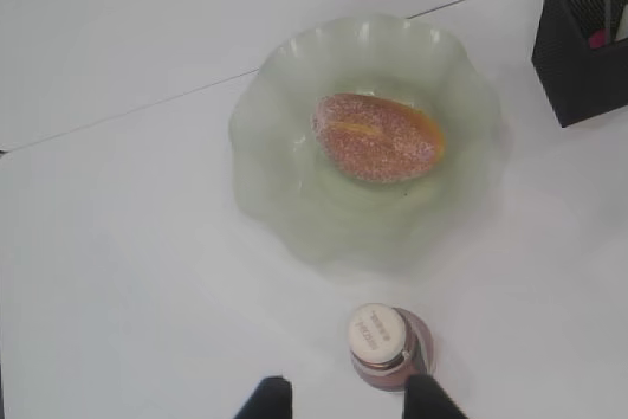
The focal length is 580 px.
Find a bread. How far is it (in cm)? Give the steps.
Position in the image: (380, 141)
Opposite edges: (312, 124), (442, 156)
Size in pixels = sqrt((442 - 312)^2 + (156 - 124)^2) = 134 px
Actual size ≈ 11.1 cm
Depth = focal length * actual size / size in pixels = 580 * 11.1 / 134 = 48.0 cm
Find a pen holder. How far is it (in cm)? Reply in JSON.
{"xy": [588, 82], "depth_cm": 42.4}
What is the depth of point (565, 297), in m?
0.46
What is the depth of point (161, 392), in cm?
50.1
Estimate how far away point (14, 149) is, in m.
0.59
